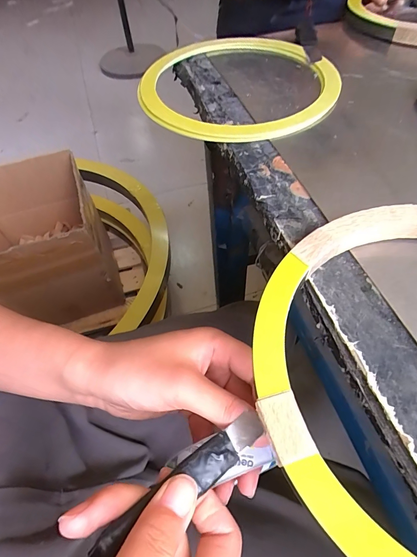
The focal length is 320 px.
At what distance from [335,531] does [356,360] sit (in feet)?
0.287

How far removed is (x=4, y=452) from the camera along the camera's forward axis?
26.5cm

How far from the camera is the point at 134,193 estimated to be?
98.3 cm

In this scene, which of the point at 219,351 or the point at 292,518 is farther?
the point at 292,518

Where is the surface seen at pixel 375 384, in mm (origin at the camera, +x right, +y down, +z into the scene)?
(94, 60, 180)

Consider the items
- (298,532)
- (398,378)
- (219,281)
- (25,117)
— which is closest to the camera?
(398,378)

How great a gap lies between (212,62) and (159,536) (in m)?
0.457

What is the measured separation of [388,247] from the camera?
238 mm

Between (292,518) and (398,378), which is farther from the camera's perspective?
(292,518)

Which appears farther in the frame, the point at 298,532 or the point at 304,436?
the point at 298,532

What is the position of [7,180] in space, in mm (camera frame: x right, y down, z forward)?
(-527, -257, 835)

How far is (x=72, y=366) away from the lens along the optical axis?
21.0cm

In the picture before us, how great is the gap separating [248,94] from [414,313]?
0.918ft

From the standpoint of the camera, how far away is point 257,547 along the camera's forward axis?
1.003ft

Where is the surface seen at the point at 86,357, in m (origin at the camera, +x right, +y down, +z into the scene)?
(-0.081, 0.052, 0.211)

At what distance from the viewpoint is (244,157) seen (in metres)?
0.298

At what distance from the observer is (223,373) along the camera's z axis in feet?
0.709

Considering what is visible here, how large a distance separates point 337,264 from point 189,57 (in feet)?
1.106

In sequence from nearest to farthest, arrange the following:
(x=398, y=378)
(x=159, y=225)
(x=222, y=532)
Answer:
(x=222, y=532) < (x=398, y=378) < (x=159, y=225)

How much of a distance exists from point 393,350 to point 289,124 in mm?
231

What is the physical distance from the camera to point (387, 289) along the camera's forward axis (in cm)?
21.5

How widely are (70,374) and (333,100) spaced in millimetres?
351

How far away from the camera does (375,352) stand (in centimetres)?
19.2
